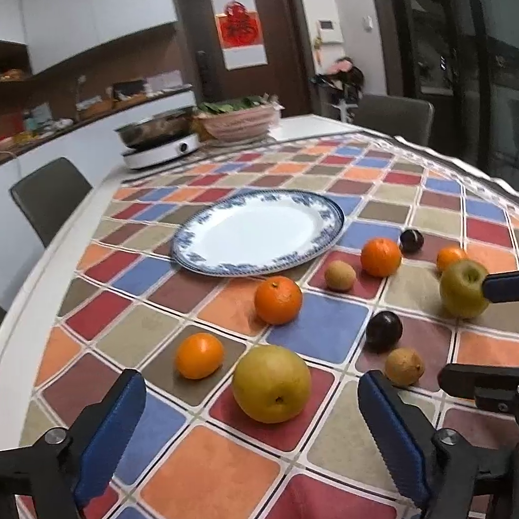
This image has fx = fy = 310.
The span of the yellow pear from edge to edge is 4.8 cm.
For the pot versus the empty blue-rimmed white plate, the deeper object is the pot.
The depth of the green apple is 19.9 cm.
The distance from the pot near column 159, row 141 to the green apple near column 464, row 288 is 87.1 cm.
